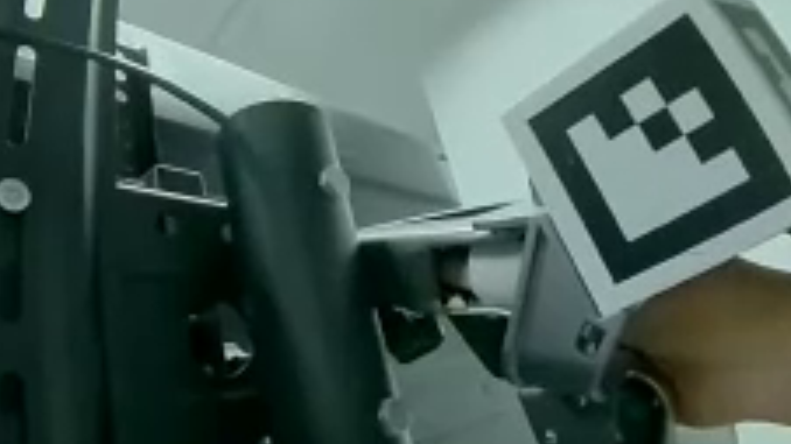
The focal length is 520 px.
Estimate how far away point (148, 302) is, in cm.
17.4
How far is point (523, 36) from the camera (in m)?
1.451
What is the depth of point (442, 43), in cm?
168.7
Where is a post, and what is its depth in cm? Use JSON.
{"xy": [299, 274], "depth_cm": 18.3}
